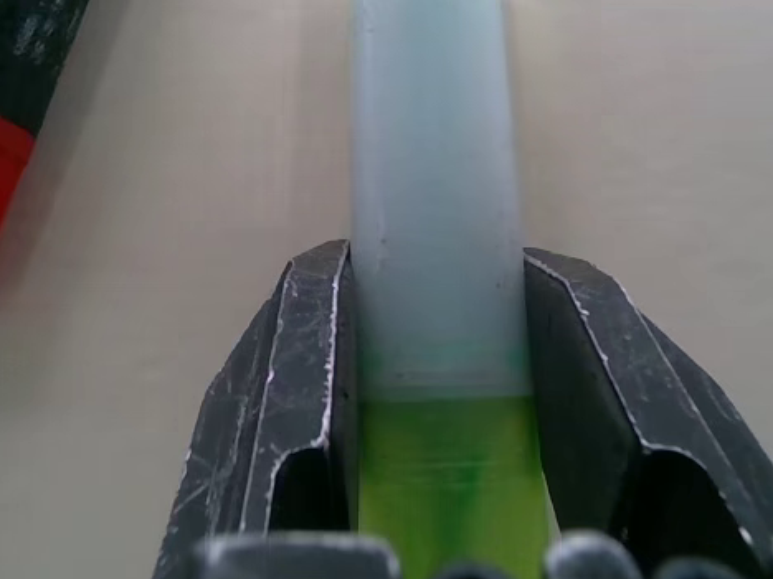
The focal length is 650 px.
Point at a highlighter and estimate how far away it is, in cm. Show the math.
Position in the image: (431, 160)
Edges: (350, 255), (522, 250)
Apparent span = √((522 − 350)² + (255 − 250)²) = 172 px
Physical span ≈ 2.3 cm
Distance = focal length × physical span ÷ apparent span = 650 × 2.3 ÷ 172 = 8.7 cm
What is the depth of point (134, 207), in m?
0.105
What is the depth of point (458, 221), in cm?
8.7
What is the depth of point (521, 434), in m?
0.082
